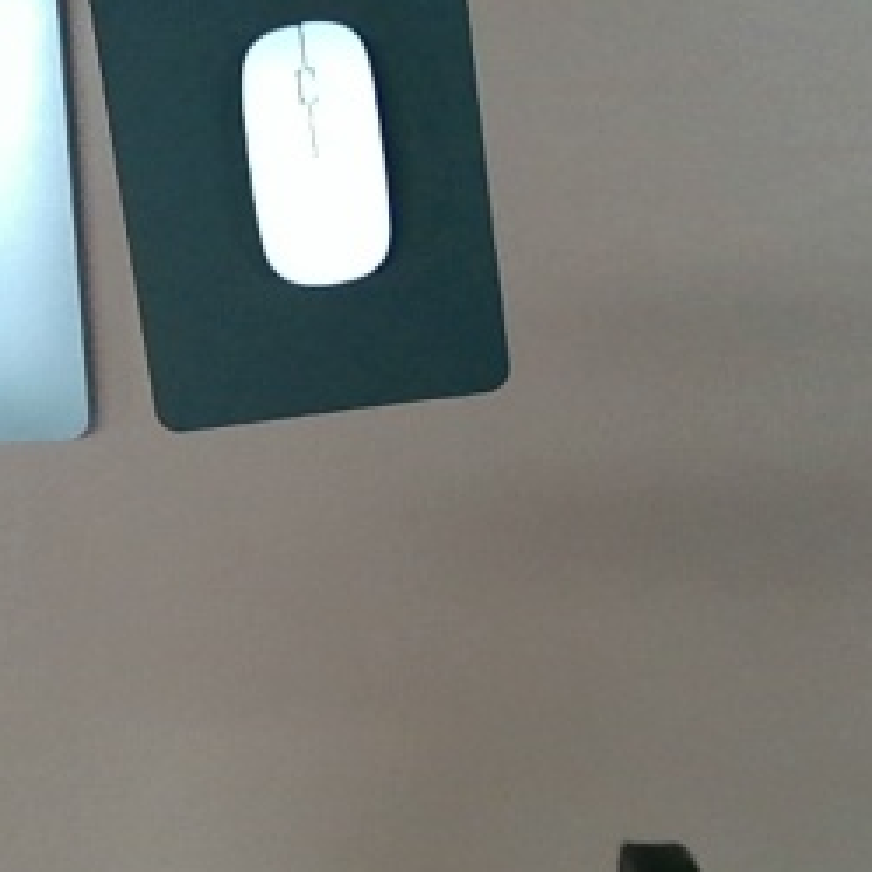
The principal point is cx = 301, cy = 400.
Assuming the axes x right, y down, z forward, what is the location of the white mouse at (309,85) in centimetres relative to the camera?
[0.3, -13.6, 58.8]
